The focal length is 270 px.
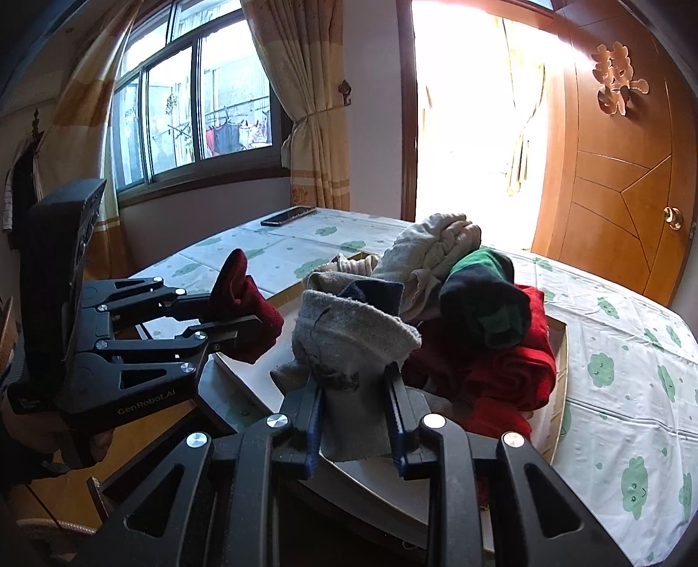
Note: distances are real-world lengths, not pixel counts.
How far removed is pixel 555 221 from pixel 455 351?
4.213ft

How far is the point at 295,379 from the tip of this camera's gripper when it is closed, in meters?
0.030

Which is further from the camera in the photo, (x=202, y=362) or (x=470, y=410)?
(x=470, y=410)

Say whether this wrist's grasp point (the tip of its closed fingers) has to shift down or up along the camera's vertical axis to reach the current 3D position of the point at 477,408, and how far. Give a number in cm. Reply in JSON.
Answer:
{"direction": "down", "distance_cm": 3.2}

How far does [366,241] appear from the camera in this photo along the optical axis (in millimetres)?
502

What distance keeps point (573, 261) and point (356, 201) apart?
40.52 inches

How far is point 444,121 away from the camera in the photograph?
6.737ft

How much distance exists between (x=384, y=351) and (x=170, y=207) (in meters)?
1.701

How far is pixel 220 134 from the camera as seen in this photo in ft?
3.744

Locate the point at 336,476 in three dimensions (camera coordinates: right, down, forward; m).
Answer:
(-0.011, 0.116, 0.150)

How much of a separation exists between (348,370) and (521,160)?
116.86 inches

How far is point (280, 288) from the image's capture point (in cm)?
36.5

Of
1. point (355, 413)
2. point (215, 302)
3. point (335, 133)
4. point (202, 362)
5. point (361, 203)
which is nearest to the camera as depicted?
point (355, 413)

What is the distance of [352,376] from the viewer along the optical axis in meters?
0.099

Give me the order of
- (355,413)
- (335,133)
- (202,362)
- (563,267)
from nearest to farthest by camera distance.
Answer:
1. (355,413)
2. (202,362)
3. (563,267)
4. (335,133)

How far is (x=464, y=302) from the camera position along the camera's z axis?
6.13 inches

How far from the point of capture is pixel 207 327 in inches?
5.54

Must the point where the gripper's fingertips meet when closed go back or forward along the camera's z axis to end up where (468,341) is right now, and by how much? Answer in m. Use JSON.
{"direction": "forward", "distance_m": 0.043}

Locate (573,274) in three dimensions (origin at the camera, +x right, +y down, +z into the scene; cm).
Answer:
(43.4, -5.3, 39.3)

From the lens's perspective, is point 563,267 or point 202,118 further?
point 202,118

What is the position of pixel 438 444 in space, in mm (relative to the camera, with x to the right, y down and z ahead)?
(24, 41, 65)

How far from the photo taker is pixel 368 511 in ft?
0.423

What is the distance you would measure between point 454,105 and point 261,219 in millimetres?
2410

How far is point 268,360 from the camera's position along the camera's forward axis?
246 millimetres

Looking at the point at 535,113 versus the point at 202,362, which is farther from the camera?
the point at 535,113

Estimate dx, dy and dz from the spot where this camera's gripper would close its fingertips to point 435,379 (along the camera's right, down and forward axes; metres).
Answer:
(0.058, 0.020, 0.051)

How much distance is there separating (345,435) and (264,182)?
1.255m
